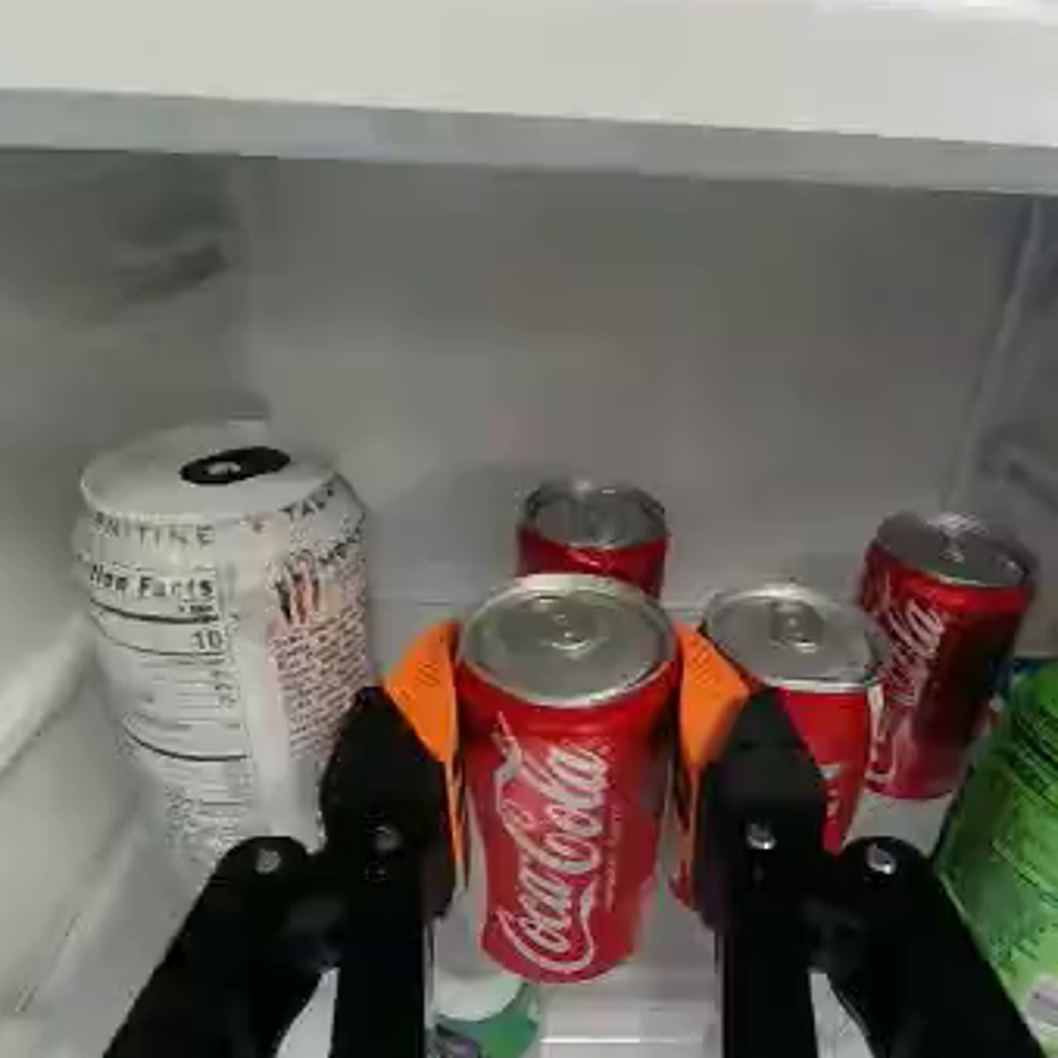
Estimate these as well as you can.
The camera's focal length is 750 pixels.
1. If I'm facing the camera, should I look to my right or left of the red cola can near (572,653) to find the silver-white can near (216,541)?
right
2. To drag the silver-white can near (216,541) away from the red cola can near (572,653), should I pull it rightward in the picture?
no
